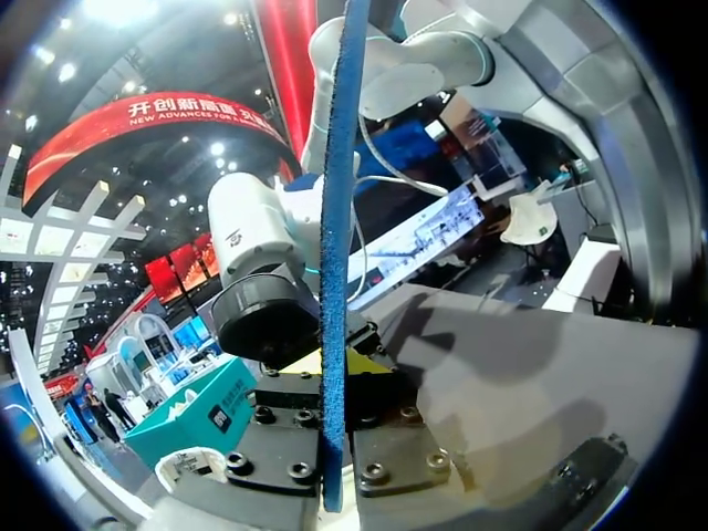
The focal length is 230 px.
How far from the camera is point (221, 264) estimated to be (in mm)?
214

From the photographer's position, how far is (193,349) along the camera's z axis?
4.79 m

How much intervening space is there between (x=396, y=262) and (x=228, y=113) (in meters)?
4.27

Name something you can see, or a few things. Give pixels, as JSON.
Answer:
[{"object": "insole", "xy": [334, 221]}]

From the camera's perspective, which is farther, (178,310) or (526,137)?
(178,310)

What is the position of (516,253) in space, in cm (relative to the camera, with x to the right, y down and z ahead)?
(189.7, -12.1, 211.9)

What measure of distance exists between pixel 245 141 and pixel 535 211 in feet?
18.70

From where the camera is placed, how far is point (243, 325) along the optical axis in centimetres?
13.1

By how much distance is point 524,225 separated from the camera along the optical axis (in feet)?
4.67

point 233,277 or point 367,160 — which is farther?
point 367,160

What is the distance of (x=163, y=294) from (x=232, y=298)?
7338mm

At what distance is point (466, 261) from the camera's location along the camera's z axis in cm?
297.4

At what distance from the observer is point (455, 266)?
2.96 metres

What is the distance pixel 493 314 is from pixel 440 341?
10.8 cm

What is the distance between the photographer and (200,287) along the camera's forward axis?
5.74 metres

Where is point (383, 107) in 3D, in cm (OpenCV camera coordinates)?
(5.3, -22.4, 27.8)

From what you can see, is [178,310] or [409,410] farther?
[178,310]

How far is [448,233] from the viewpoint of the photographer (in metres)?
2.81
